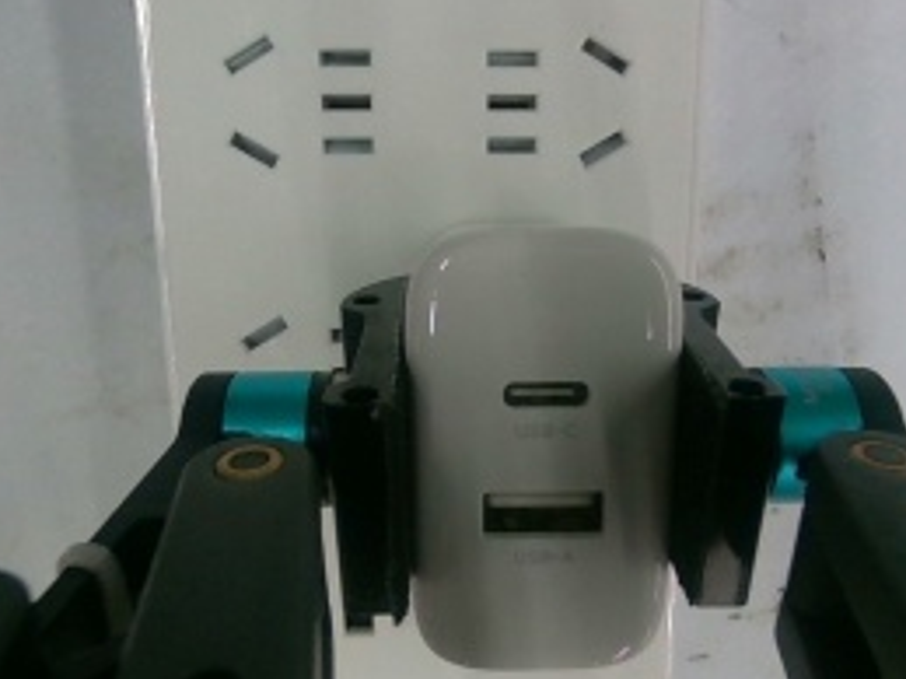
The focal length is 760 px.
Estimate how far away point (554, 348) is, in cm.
7.5
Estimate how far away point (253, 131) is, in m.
0.12
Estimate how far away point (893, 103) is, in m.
0.15
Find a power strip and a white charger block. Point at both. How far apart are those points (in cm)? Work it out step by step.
Power strip: at (393, 103), depth ~ 11.6 cm
White charger block: at (540, 306), depth ~ 7.5 cm
Gap in the image plane ~ 3.9 cm
Depth gap = 11.6 - 7.5 = 4.1 cm
Straight-line distance = sqrt(gap in the image plane**2 + depth gap**2) = sqrt(3.9**2 + 4.1**2) = 5.7 cm
